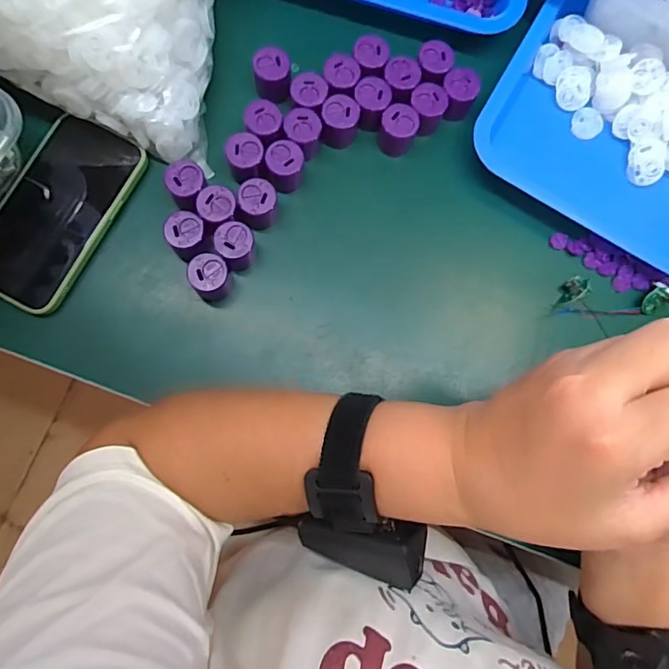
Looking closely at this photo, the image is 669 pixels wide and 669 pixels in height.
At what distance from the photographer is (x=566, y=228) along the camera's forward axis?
15.94 inches

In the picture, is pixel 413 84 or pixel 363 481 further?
pixel 413 84

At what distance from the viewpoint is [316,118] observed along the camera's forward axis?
382 mm

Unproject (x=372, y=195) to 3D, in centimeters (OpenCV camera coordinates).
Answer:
(3.2, -11.6, 41.8)

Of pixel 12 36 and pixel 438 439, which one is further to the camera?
pixel 12 36

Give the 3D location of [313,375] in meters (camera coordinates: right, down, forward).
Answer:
(-0.016, 0.031, 0.374)

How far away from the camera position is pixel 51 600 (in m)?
0.205

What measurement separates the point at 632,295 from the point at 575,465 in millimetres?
284

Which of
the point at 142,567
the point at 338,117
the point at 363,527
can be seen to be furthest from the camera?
the point at 338,117

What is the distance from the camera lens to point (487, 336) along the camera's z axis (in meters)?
0.397

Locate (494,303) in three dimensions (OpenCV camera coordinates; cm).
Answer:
(13.0, -2.5, 40.8)

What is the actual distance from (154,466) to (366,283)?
21.4cm

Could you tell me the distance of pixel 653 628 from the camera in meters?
0.294

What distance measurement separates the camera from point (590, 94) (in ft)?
1.375

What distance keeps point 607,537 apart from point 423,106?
1.064ft

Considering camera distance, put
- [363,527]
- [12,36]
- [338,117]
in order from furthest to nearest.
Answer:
[338,117] → [12,36] → [363,527]

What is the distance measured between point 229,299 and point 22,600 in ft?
0.767

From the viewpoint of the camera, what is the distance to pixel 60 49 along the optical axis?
31.9 centimetres

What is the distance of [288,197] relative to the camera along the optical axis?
40.9cm

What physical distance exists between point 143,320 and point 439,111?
278 millimetres

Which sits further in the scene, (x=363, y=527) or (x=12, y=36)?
(x=12, y=36)

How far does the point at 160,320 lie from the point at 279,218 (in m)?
0.124

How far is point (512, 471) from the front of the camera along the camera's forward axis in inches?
7.93
